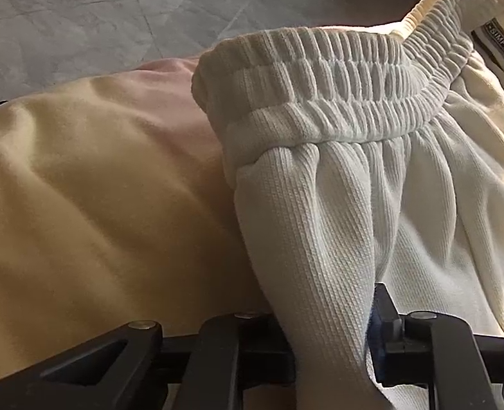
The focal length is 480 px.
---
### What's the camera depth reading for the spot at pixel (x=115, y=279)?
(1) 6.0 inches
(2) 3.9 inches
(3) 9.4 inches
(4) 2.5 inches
1

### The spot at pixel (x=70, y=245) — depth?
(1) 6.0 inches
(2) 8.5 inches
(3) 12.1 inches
1

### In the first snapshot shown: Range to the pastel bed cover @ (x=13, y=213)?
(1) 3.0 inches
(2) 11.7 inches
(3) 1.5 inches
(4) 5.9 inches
4

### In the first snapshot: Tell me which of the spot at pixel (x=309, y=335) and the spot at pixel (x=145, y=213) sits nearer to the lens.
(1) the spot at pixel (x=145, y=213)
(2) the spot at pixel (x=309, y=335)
2

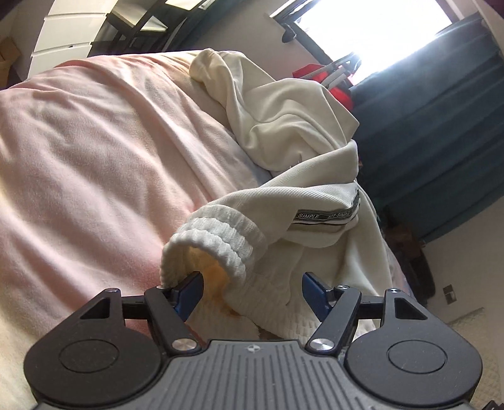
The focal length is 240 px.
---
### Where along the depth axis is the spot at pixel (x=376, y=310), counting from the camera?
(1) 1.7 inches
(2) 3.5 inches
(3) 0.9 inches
2

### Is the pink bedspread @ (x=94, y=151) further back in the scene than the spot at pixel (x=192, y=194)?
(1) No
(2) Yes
1

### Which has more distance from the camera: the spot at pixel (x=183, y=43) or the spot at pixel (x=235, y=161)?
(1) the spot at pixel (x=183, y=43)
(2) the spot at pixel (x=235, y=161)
1

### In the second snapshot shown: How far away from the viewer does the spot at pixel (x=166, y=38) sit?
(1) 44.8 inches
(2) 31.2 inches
1

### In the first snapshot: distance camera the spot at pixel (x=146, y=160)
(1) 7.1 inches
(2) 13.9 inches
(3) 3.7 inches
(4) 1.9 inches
1

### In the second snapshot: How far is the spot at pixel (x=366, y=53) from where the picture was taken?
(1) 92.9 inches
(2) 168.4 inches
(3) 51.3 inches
3

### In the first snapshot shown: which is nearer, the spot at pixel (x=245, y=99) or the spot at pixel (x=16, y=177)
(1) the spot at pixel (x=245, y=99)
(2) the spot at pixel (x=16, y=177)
1

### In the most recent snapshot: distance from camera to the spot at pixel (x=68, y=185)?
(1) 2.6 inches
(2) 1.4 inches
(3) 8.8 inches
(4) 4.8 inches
4

